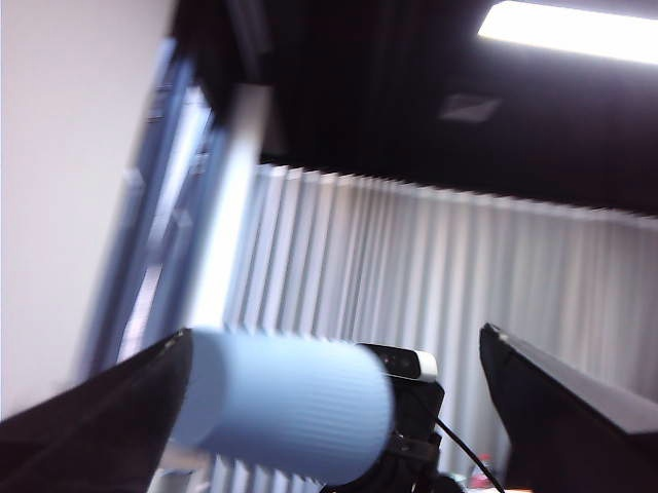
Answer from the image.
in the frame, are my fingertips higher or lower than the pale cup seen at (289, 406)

higher

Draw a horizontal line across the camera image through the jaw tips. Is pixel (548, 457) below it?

yes

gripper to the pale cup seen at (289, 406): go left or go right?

left

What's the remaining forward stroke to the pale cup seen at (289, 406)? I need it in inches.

1.8 inches

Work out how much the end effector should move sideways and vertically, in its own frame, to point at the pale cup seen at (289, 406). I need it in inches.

left: 0.8 inches, then down: 2.4 inches

